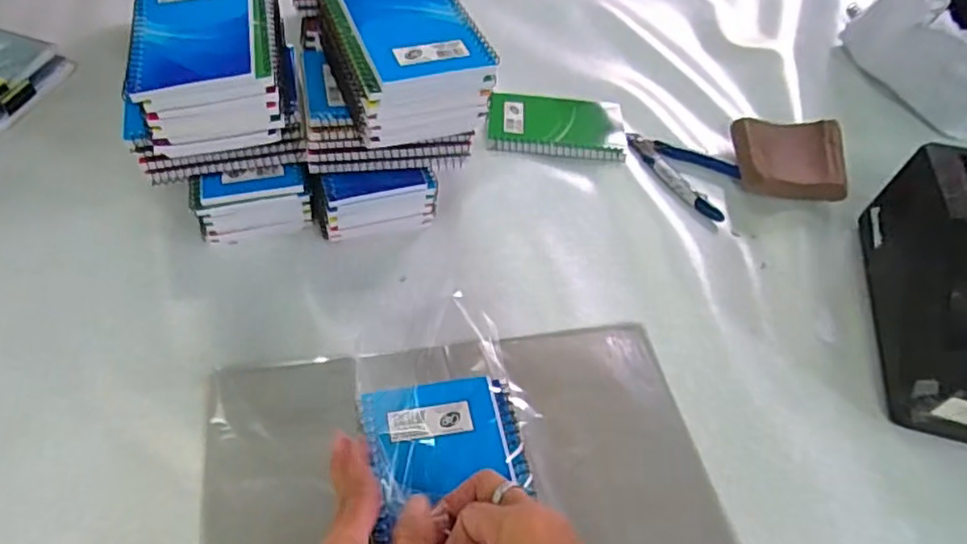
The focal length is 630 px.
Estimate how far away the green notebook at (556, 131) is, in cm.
61.3
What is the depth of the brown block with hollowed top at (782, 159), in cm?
56.3
